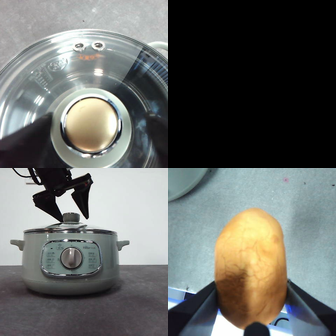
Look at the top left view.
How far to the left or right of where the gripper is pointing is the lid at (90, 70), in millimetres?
13 millimetres left
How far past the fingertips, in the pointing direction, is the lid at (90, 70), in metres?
0.097 metres
